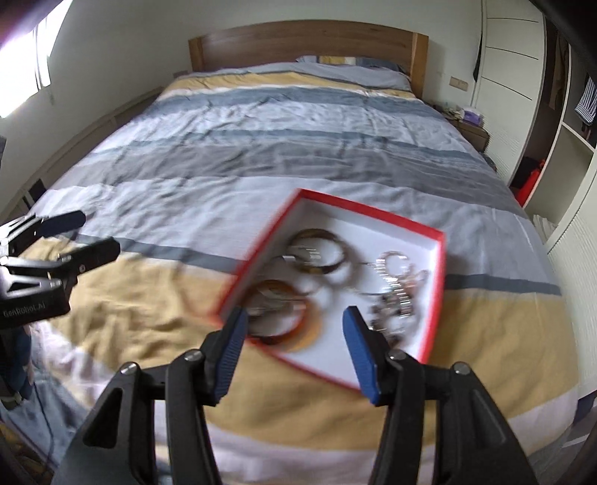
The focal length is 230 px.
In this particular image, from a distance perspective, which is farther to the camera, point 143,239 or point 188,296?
point 143,239

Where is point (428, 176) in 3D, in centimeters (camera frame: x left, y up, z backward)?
(-27.8, 15.6, -40.2)

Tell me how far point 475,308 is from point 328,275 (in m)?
0.20

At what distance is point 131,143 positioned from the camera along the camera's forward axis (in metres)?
0.63

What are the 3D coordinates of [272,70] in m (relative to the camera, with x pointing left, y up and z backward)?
(0.140, 1.138, -1.105)

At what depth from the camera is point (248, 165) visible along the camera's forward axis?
1.431 ft

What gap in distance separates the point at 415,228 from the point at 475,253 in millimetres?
121

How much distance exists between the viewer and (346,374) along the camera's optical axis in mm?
198

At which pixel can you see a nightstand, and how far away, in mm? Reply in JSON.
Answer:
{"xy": [470, 131], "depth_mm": 1072}

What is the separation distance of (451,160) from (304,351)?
1.906 feet

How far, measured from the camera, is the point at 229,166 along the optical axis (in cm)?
44.1

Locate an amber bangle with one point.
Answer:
[303,319]

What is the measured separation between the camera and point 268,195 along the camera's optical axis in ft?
1.20

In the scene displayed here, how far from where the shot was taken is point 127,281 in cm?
26.1

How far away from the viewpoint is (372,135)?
53.5cm

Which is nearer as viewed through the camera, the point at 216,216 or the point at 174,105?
the point at 216,216

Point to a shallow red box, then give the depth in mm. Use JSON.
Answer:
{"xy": [374, 211], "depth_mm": 279}

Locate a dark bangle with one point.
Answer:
(317, 253)

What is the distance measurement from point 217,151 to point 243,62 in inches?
58.50

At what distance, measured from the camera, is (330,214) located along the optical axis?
318 millimetres

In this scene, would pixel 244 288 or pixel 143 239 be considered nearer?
pixel 244 288
